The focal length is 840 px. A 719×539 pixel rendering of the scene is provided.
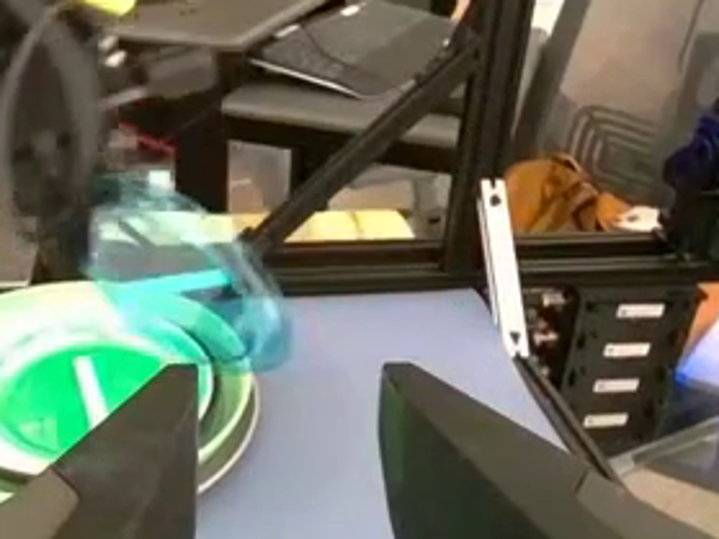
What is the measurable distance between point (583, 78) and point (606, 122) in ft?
0.278

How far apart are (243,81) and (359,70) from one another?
15.5 centimetres

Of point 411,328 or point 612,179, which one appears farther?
point 612,179

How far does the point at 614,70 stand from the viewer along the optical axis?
140.5 cm

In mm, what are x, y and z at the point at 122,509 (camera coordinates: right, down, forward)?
(-19, 19, 65)

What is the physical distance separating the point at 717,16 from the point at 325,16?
0.564 m

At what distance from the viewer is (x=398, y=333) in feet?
2.379

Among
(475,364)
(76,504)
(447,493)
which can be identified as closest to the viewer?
(76,504)

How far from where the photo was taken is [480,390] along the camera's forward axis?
667 millimetres

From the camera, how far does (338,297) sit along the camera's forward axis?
768 millimetres

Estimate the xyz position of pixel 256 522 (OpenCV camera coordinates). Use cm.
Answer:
(-6.5, 15.7, 51.9)

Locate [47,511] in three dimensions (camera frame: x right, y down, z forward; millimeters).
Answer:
(-25, 19, 63)

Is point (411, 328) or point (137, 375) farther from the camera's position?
point (411, 328)

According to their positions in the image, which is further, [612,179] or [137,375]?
[612,179]

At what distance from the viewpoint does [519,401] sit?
26.11 inches

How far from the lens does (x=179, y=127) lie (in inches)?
42.58

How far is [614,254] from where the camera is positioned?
884 mm

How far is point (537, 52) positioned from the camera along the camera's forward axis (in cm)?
149.3

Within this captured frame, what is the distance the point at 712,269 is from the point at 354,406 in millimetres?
426

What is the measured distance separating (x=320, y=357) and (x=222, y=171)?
0.507m

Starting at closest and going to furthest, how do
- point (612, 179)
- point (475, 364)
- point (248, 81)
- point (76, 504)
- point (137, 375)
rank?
point (76, 504) < point (137, 375) < point (475, 364) < point (248, 81) < point (612, 179)

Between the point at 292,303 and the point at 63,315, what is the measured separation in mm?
209

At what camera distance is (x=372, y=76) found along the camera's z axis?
3.661ft
